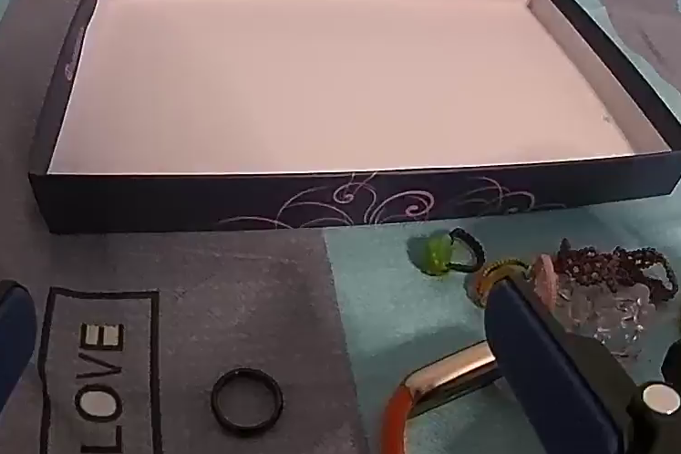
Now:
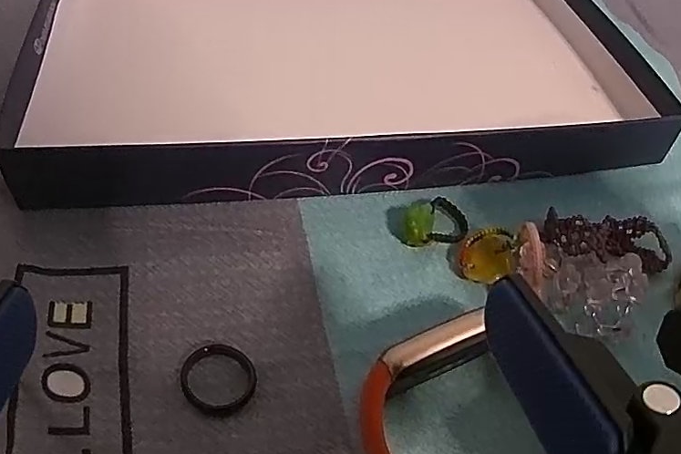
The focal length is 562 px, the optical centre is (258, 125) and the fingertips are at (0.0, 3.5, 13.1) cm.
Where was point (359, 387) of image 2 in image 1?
[380, 409]
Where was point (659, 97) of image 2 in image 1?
[669, 129]
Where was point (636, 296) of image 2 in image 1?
[644, 324]
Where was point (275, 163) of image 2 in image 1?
[303, 194]
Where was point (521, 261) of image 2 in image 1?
[536, 291]
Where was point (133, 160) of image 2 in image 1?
[164, 189]
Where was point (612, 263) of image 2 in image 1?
[621, 293]
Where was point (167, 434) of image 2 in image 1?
[196, 453]
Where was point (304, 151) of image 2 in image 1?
[332, 184]
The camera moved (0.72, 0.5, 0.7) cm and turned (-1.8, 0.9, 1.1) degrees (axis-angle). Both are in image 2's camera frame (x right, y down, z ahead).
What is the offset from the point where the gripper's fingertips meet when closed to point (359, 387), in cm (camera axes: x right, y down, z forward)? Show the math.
In image 1: (380, 409)
Lens distortion: too large to triangulate
Depth by eye ≈ 15.5 cm
Right of the camera ≈ 3.1 cm
Down from the camera ≈ 7.9 cm
Offset = (right, down, depth) - fingertips = (3.1, 7.9, 15.5) - (0.0, 3.5, 13.1) = (3.1, 4.4, 2.4) cm
Between the fingers? no
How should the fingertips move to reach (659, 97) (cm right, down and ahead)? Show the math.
In image 1: (669, 129)
Lens distortion: too large to triangulate
Depth by eye ≈ 22.6 cm
Right of the camera ≈ 19.9 cm
Down from the camera ≈ -1.4 cm
Offset = (right, down, depth) - fingertips = (19.9, -1.4, 22.6) - (0.0, 3.5, 13.1) = (19.9, -4.9, 9.5) cm
Between the fingers? no
